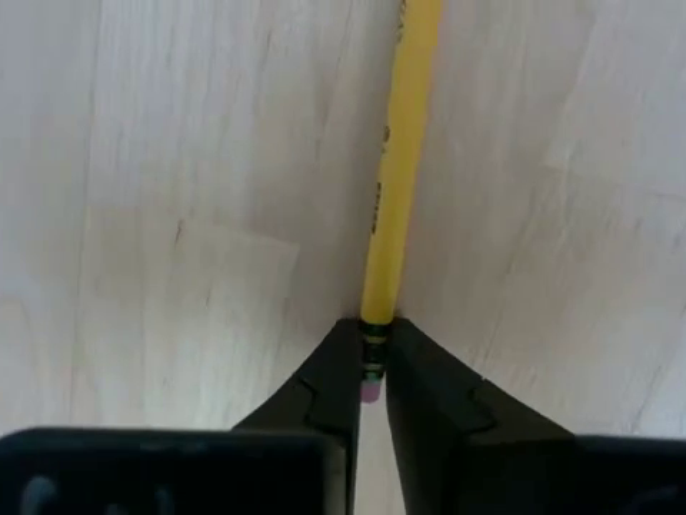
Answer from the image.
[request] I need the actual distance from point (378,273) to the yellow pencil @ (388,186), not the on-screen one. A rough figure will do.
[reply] Roughly 16 mm in a straight line.
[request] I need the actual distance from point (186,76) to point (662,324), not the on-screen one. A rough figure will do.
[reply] Roughly 102 mm in a straight line.
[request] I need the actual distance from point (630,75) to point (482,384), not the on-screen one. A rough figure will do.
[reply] Roughly 57 mm in a straight line.
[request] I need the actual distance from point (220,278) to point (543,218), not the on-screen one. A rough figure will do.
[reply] Roughly 61 mm in a straight line.
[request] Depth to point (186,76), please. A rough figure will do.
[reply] It's 75 mm away.
